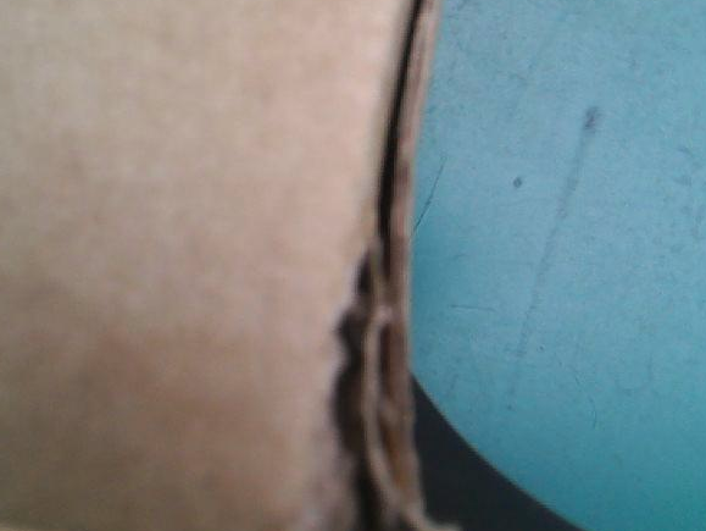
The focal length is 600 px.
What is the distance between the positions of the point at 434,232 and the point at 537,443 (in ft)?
0.326

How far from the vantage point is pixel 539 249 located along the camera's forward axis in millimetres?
252

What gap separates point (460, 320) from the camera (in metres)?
0.257

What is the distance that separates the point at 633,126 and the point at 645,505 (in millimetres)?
160

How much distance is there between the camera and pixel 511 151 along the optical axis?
24.8 cm

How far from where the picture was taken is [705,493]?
0.266 metres

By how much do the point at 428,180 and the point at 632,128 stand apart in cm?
8.4

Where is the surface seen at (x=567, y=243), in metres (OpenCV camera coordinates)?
(0.089, -0.009, 0.252)

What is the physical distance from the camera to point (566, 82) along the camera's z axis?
0.244 m

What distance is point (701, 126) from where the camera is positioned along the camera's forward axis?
245mm

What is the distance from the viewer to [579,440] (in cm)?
26.3

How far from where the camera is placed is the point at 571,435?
26.3cm

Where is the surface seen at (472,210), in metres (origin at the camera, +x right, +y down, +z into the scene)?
(0.050, -0.023, 0.251)

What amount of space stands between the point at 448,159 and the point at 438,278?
0.050 metres

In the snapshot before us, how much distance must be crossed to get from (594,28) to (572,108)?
0.032m

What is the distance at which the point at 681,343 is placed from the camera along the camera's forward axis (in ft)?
0.842

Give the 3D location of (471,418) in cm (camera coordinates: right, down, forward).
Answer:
(5.0, 6.4, 26.2)

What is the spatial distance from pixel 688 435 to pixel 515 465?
0.073 m
